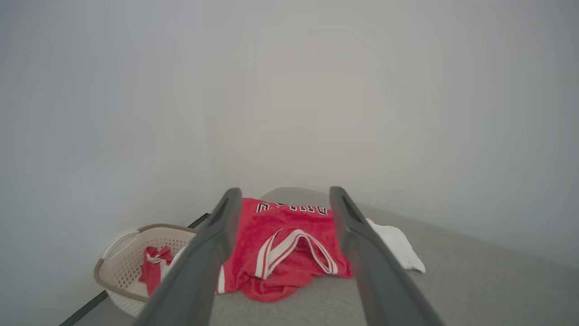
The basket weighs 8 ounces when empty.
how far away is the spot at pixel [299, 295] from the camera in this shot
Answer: About 11.7 in
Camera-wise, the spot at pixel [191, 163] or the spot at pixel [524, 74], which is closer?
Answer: The spot at pixel [524, 74]
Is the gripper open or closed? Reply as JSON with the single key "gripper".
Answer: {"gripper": "open"}
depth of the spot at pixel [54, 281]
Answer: About 17.2 in
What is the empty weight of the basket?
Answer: 8 ounces
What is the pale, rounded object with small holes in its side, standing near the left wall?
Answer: It is a laundry basket.
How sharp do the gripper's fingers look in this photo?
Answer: Blurry and out of focus
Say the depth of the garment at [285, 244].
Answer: About 12.6 in
